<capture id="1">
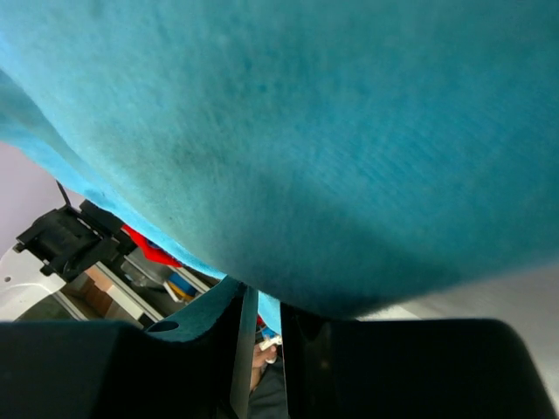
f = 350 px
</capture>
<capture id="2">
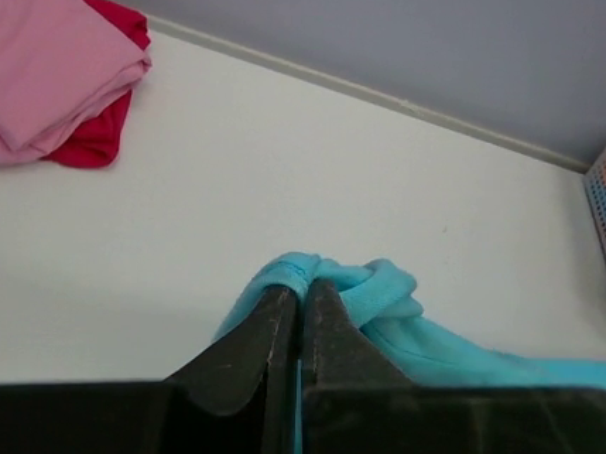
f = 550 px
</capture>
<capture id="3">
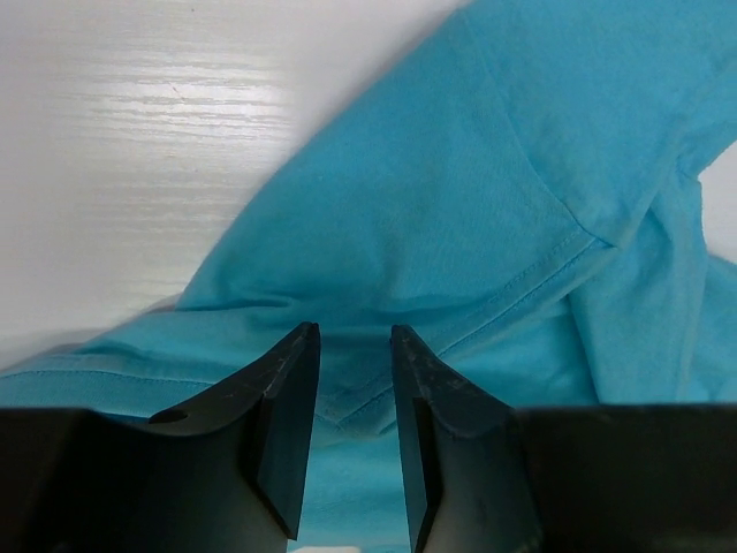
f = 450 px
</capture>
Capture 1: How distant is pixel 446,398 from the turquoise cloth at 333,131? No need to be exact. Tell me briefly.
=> Around 2 inches.
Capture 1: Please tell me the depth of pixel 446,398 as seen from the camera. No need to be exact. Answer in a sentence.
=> Its depth is about 1 inch.
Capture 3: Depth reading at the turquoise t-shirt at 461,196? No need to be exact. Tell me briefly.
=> Close to 6 inches.
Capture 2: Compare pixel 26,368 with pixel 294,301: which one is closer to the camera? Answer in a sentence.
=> The nearer one is pixel 294,301.
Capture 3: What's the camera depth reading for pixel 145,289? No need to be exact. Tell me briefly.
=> Looks like 7 inches.
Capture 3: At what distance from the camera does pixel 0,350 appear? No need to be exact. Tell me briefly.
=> 7 inches.
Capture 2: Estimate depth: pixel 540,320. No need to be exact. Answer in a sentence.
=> That's 29 inches.
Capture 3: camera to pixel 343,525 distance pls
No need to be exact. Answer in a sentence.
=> Its depth is about 7 inches.
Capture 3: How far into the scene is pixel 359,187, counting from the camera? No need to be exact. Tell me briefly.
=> 6 inches.
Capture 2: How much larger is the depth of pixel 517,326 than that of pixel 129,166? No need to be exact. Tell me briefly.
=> Around 4 inches deeper.
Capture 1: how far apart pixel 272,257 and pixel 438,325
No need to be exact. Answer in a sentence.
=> That's roughly 2 inches.
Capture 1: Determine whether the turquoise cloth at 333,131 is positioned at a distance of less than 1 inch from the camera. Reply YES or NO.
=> NO
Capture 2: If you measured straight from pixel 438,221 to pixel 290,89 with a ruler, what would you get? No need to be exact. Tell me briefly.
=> Roughly 11 inches in a straight line.
